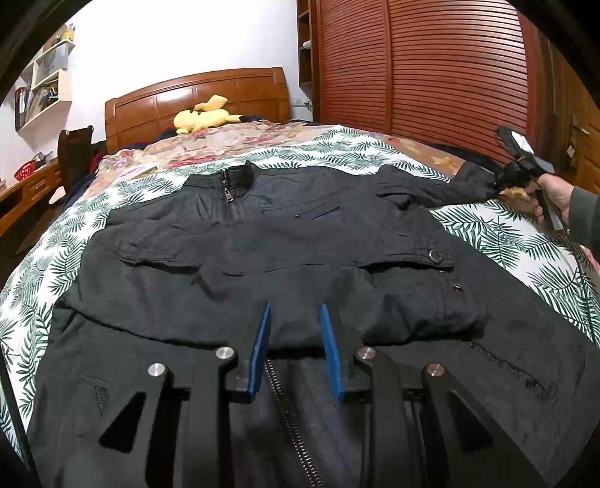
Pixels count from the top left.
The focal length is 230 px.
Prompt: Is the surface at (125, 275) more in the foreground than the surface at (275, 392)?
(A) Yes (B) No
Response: (B)

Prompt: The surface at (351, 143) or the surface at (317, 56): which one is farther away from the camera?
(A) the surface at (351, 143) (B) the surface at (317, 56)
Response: (B)

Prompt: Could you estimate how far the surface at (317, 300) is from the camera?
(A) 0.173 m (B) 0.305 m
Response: (A)

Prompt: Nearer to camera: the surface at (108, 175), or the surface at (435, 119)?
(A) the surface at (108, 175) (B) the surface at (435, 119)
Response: (B)

